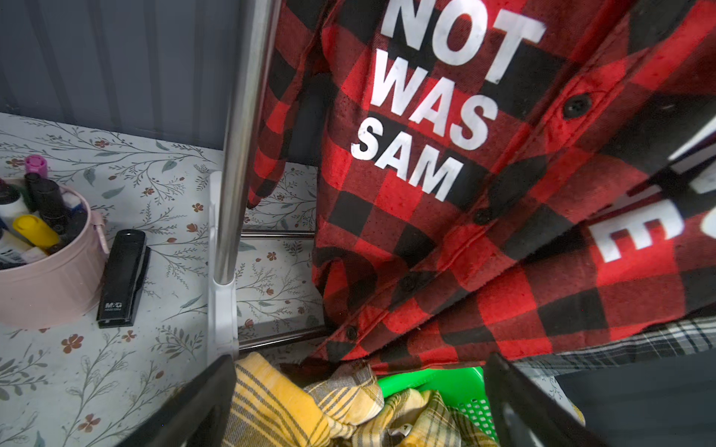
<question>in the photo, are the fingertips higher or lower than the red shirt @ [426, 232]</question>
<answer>lower</answer>
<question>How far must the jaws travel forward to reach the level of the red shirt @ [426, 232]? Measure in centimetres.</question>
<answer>around 15.8 cm</answer>
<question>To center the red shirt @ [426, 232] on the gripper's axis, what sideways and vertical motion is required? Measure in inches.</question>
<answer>2.7 in to the right; 1.3 in down</answer>
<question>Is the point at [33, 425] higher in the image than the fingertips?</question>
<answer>no</answer>
